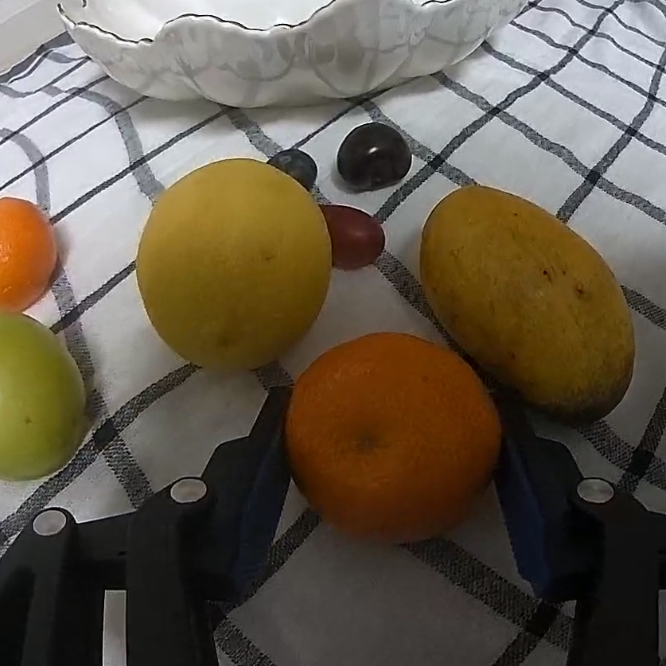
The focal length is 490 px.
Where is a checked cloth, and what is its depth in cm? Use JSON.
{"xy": [634, 114], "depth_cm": 23.5}
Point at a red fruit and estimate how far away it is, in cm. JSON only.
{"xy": [353, 234], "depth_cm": 15.8}
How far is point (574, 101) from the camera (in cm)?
24.0
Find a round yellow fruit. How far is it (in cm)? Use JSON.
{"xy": [234, 263], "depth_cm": 10.7}
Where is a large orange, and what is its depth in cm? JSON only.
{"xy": [391, 434], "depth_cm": 8.9}
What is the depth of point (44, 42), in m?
0.34
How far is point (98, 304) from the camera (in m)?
0.15
